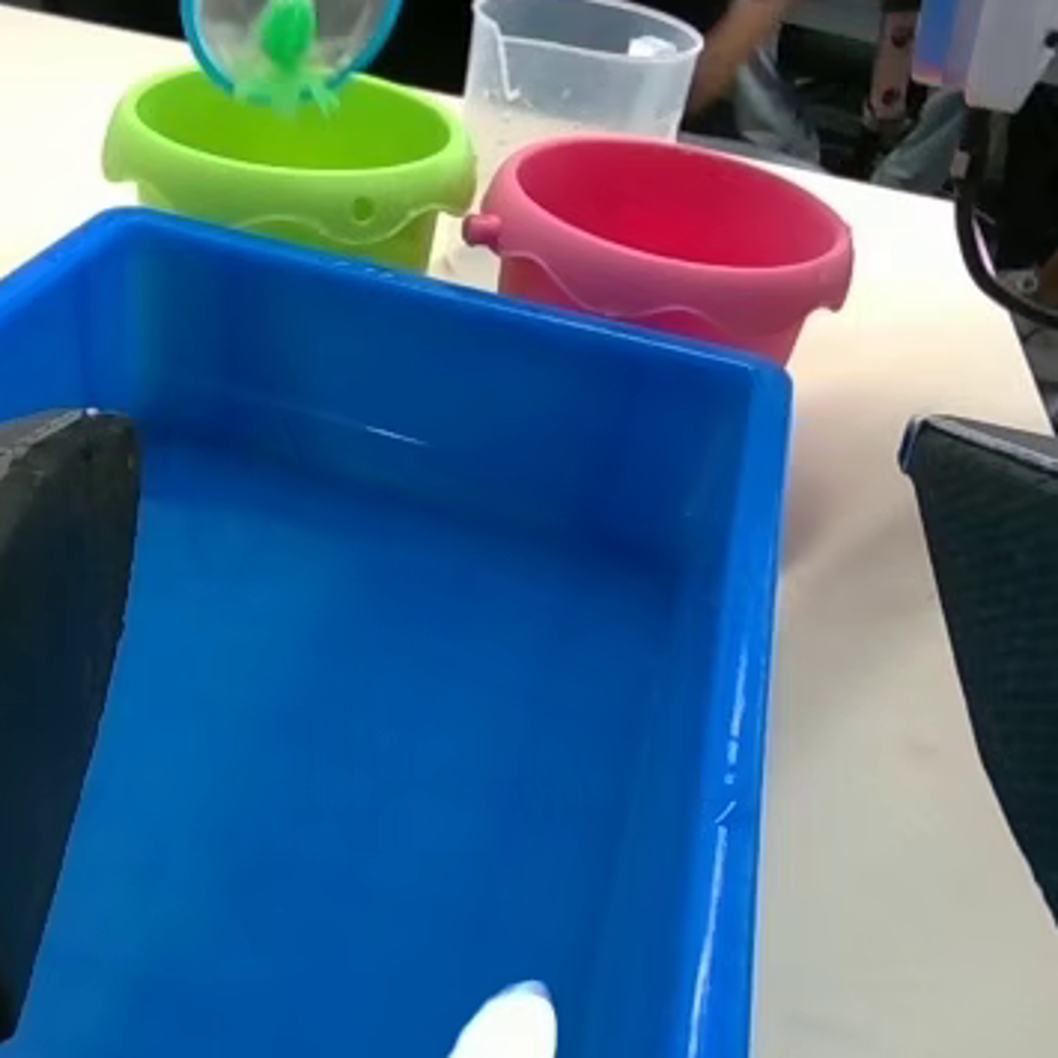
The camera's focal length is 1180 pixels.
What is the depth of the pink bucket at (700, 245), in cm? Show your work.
Real size ≈ 10.7 cm
Edge pixels: (489, 192), (847, 282)
Size in pixels = √((847 − 489)² + (282 − 192)²) = 369 px
Depth = focal length × real size / size in pixels = 1180 × 10.7 / 369 = 34.2 cm
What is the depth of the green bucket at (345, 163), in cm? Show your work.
Real size ≈ 11.0 cm
Edge pixels: (116, 108), (473, 194)
Size in pixels = √((473 − 116)² + (194 − 108)²) = 367 px
Depth = focal length × real size / size in pixels = 1180 × 11.0 / 367 = 35.4 cm
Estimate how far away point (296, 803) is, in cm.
24.7
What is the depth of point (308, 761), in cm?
25.8
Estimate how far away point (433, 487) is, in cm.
34.2
